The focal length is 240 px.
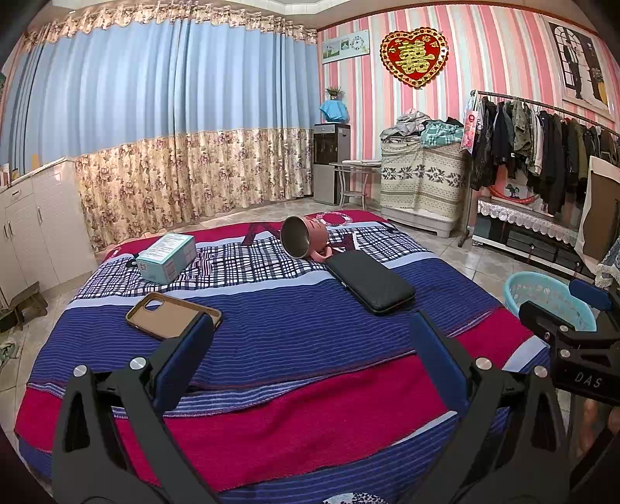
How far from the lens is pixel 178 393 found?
6.2 cm

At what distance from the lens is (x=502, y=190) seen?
1671 mm

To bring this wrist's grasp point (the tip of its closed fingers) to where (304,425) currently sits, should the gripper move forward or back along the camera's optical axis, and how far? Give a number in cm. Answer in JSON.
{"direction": "forward", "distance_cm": 3.0}

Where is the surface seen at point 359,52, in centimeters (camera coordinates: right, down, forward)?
(61.8, -240.0, 221.0)

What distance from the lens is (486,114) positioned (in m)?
1.254

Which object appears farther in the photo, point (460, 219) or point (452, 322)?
point (460, 219)

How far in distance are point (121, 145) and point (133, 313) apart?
2174 millimetres

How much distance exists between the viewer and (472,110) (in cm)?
135.2

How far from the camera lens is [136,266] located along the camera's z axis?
388mm

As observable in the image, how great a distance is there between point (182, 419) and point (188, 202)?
242.8cm

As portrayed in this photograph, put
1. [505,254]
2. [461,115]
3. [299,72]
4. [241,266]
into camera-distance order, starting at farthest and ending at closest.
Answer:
[299,72]
[461,115]
[505,254]
[241,266]

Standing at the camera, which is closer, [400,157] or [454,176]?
[454,176]

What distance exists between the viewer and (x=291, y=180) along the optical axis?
2.993 metres

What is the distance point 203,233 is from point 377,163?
2.197m

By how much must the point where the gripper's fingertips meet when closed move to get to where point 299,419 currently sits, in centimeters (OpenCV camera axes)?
(-0.9, 11.4, 3.6)

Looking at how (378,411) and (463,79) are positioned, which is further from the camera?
(463,79)

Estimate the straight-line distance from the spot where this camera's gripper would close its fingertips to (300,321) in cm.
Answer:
17.0

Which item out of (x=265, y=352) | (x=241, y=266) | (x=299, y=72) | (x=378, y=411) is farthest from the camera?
(x=299, y=72)

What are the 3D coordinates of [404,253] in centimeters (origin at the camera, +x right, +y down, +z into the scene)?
(18.3, 1.4, 43.8)

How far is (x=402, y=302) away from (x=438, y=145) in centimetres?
185.3

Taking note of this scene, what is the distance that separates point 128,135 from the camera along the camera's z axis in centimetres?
154.5

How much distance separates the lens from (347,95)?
8.526ft

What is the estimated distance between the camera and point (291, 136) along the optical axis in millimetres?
2770

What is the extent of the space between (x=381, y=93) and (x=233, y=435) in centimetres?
300.3

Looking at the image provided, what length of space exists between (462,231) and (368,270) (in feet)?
6.984

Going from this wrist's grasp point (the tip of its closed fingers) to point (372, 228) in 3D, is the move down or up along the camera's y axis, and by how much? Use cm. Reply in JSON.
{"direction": "up", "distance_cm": 7.8}

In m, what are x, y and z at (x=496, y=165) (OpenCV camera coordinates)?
(1.564, -0.680, 1.475)
